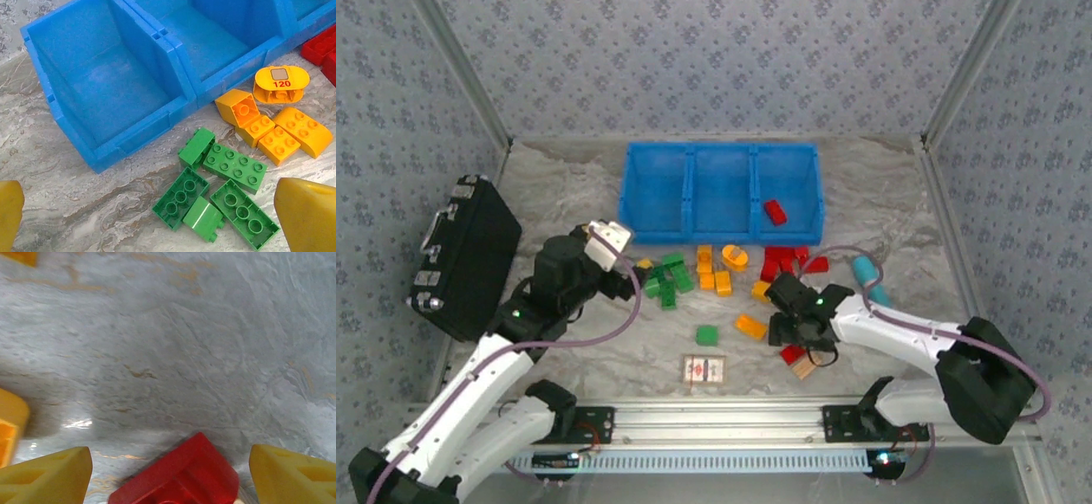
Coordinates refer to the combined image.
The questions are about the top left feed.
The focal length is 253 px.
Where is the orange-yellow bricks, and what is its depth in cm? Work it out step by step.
Location: (275, 132)
Opposite edges: (267, 156), (289, 134)
Size in pixels = sqrt((289 - 267)**2 + (156 - 134)**2) = 31 px
Physical size ~ 3.5 cm
Depth = focal length * physical size / size in pixels = 253 * 3.5 / 31 = 28.6 cm
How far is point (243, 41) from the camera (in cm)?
40.2
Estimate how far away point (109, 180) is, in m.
0.33
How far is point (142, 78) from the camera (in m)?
0.41
